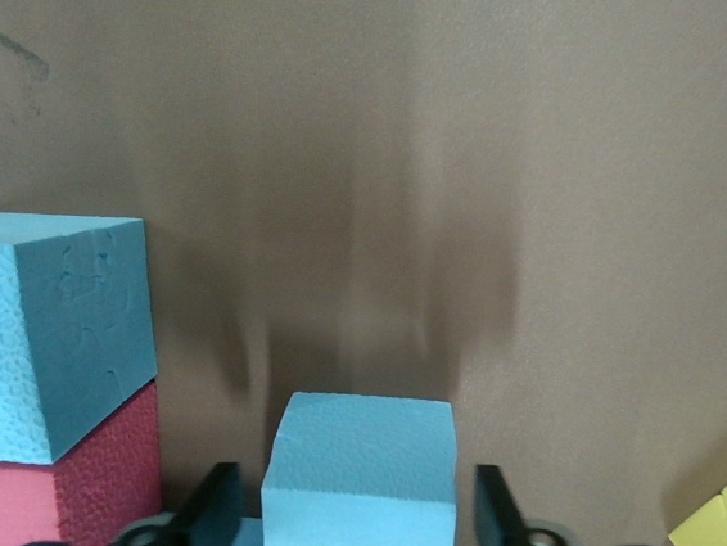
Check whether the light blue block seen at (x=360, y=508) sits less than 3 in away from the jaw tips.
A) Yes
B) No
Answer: A) Yes
